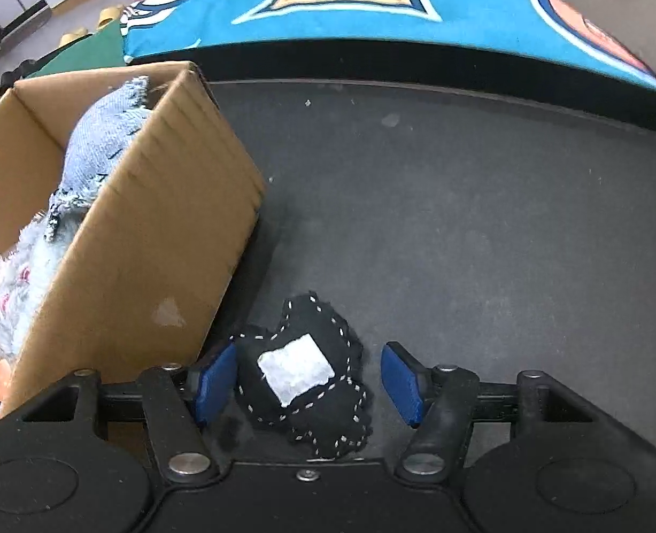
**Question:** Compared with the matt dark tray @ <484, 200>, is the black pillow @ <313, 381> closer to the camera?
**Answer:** yes

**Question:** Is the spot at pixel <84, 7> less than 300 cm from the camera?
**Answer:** yes

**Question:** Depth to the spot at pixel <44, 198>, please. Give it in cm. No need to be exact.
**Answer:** 21

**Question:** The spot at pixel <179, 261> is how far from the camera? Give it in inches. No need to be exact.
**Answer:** 5

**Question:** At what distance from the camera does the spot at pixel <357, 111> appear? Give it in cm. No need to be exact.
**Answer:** 22

